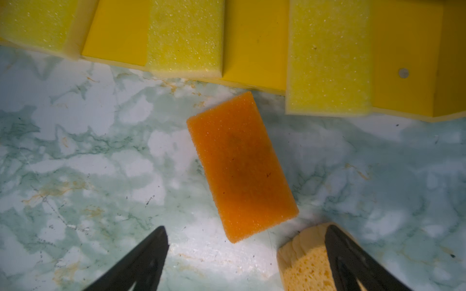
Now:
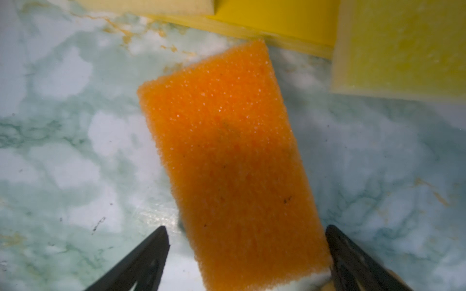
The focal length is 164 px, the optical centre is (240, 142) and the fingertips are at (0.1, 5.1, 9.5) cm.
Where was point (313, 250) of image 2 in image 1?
[287, 204]
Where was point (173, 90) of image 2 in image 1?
[204, 120]
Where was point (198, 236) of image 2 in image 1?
[219, 199]
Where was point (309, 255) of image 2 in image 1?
[285, 208]
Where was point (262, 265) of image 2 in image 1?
[258, 215]
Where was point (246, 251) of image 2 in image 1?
[248, 207]
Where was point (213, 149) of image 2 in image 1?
[226, 149]
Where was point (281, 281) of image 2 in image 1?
[269, 225]
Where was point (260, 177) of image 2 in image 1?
[253, 163]
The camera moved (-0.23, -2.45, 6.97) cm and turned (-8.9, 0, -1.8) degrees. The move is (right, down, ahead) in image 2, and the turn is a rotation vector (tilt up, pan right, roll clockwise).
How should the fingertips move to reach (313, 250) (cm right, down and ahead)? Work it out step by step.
Match in image 1: (287, 204)
Lens distortion: small
Corrected for the turn = (287, 204) rotated by (8.9, 0, 1.8) degrees = (283, 178)
Parallax in y = 178 − 250 = -72 px
Pixels from centre = 178 − 142 = 36 px
Depth = (focal length × move down − pixels from centre × move ahead) / parallax = (164 × (-2.45) − 36 × 6.97) / (-72) = (-401.8 − 250.92) / (-72) = -652.72 / (-72) = 9.1 cm
Right of the camera ≈ 4.0 cm
Down from the camera ≈ 5.6 cm
From the fingertips = (right, down, depth) − fingertips = (4.0, 5.6, 9.1) − (0.1, 5.1, 9.5) = (3.9, 0.5, -0.4) cm
Between the fingers? maybe
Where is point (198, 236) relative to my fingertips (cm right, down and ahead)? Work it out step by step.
Match in image 1: (219, 199)
Lens distortion: small
Corrected for the turn = (219, 199) rotated by (8.9, 0, 1.8) degrees = (219, 171)
Parallax in y = 171 − 236 = -65 px
Pixels from centre = 171 − 142 = 29 px
Depth = (focal length × move down − pixels from centre × move ahead) / parallax = (164 × (-2.45) − 29 × 6.97) / (-65) = (-401.8 − 202.13) / (-65) = -603.93 / (-65) = 9.3 cm
Right of the camera ≈ -2.4 cm
Down from the camera ≈ 5.0 cm
From the fingertips = (right, down, depth) − fingertips = (-2.4, 5.0, 9.3) − (0.1, 5.1, 9.5) = (-2.5, -0.1, -0.2) cm
Between the fingers? maybe
